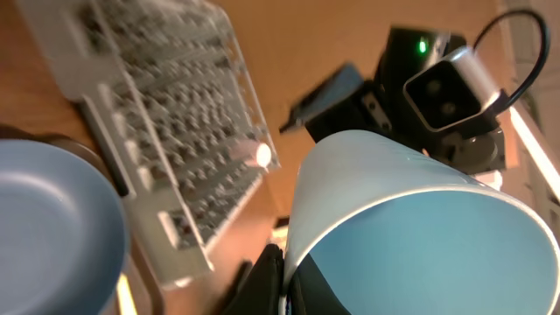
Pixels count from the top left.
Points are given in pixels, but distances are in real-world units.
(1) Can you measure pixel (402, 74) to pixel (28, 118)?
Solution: Approximately 413 millimetres.
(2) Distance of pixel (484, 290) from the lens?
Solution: Approximately 88 millimetres.
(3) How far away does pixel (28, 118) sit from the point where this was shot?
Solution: Approximately 328 millimetres.
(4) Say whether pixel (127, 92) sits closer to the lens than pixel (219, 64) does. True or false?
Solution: True.
